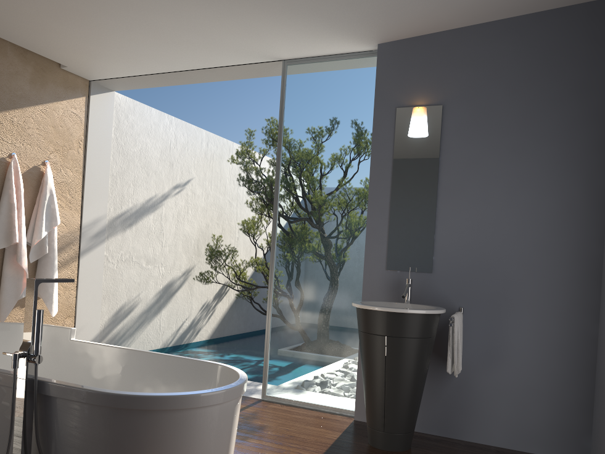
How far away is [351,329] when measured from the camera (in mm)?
4458

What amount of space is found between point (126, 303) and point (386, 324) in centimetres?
391

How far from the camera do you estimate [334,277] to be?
4555 millimetres

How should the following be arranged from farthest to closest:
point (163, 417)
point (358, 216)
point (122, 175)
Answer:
point (122, 175)
point (358, 216)
point (163, 417)

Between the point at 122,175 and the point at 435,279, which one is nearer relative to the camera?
the point at 435,279

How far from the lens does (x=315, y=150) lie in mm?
4724

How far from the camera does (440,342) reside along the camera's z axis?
4.04 meters

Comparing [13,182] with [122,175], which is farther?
[122,175]

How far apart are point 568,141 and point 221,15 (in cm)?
263

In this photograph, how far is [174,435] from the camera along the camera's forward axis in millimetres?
2290

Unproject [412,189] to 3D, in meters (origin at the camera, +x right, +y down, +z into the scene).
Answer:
(0.85, -0.29, 4.22)

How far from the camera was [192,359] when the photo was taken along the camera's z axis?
308 centimetres

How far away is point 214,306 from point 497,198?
5.15 metres

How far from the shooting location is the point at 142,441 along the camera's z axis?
225 centimetres

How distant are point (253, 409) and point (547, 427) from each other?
2219 mm

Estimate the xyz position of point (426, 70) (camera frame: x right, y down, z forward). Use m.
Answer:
(0.95, -1.19, 4.27)

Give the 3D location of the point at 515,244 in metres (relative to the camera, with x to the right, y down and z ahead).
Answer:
(1.52, 0.13, 3.89)

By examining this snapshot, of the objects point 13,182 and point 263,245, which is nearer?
point 13,182

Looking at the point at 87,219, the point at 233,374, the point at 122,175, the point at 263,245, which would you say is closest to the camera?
the point at 233,374

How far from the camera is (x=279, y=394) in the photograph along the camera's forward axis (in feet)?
15.3

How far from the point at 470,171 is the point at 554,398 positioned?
170 cm

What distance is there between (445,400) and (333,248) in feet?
4.90

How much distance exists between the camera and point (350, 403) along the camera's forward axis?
4403 millimetres
